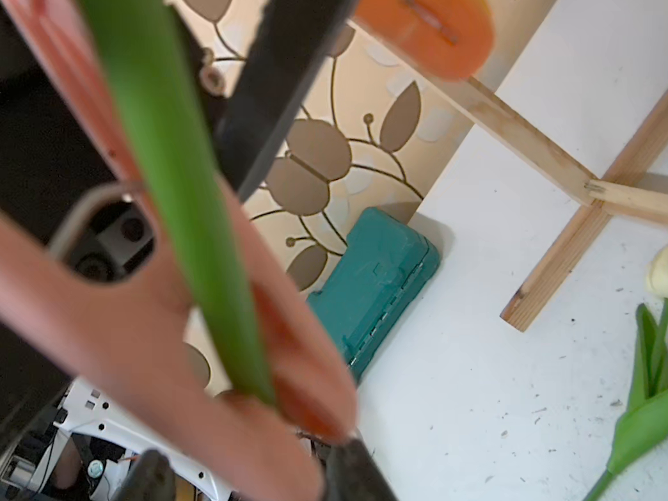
### What's the range from the camera to the point at 365,389? I need it in inches. Roughly is fine. Say it as you would aloud.
Twenty-four inches

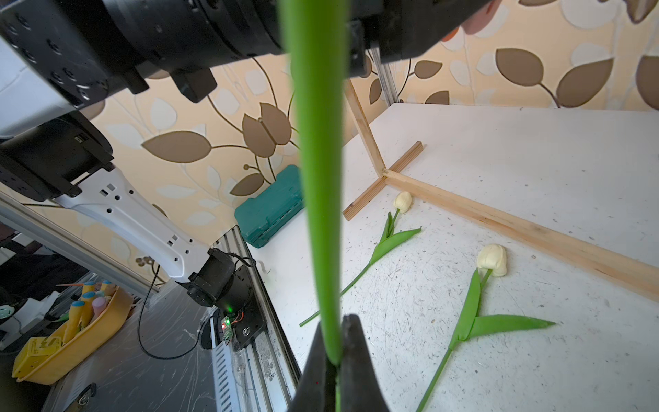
### What's the range from the camera to the point at 560,146? I need it in inches. Roughly is fine. Say it as you would aloud.
Seventeen inches

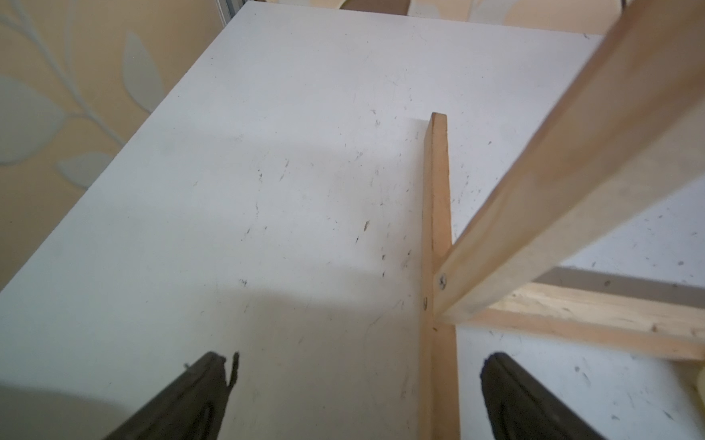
### What's the range from the camera to the point at 171,63? I need it in inches. Roughly is fine. Say it as you would aloud.
Twelve inches

